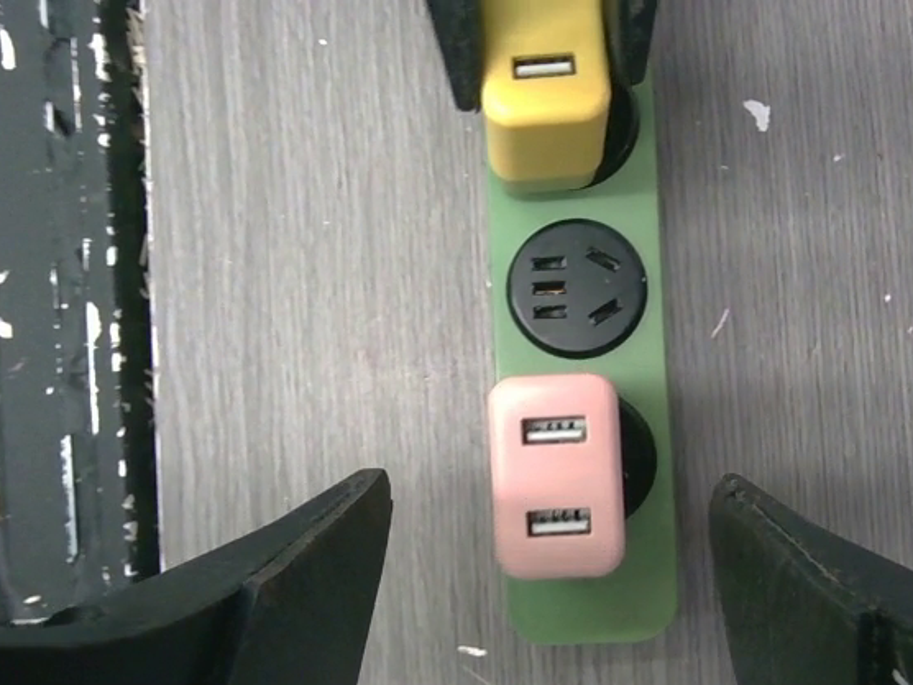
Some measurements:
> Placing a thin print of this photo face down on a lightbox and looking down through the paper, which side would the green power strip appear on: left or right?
Left
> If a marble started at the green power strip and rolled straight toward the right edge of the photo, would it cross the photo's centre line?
No
